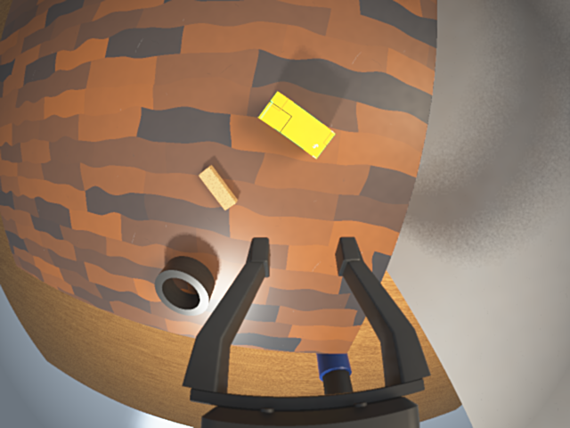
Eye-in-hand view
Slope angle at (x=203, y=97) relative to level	0°
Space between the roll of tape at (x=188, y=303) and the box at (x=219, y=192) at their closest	12.1cm
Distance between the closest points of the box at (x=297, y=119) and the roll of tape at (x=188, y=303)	26.7cm
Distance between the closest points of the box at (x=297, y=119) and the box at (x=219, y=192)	10.4cm
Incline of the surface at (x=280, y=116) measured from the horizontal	0°
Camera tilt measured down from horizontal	69°
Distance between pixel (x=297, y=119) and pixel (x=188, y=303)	37.7cm
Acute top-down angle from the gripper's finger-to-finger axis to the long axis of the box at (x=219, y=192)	56°
